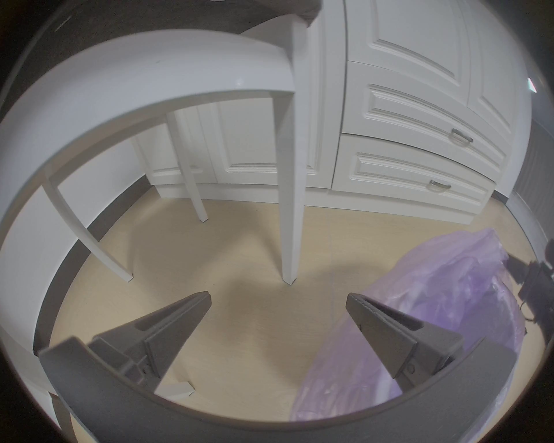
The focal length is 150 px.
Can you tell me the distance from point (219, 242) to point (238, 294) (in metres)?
0.179

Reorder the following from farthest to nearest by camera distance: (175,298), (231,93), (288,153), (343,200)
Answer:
(343,200) → (175,298) → (288,153) → (231,93)

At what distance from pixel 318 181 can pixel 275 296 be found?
1.150ft

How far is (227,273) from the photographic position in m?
0.362

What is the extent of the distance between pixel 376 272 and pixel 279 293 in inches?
10.17

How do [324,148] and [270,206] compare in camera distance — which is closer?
[324,148]

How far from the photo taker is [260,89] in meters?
0.075

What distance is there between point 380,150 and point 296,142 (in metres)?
0.369

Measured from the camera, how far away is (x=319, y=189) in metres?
0.479

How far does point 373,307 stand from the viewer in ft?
0.214

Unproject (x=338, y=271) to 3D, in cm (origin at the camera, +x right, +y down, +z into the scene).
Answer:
(15.4, 12.5, 35.1)

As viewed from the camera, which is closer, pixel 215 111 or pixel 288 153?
pixel 288 153

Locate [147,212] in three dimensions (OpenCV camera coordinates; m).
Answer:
(-0.612, -0.043, 0.571)

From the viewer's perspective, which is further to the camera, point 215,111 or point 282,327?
point 215,111

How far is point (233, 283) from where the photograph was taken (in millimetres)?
342

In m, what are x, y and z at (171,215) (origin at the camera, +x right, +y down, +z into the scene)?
(-0.439, -0.026, 0.545)

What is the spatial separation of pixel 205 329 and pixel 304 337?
21.0 centimetres

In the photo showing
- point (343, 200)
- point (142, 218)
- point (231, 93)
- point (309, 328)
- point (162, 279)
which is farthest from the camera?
point (142, 218)

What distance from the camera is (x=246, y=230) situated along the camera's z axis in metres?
0.468

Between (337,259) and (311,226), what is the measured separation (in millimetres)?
136

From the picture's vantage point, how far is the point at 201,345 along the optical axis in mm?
234

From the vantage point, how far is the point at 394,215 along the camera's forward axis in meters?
0.483

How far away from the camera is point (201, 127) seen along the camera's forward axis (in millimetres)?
380
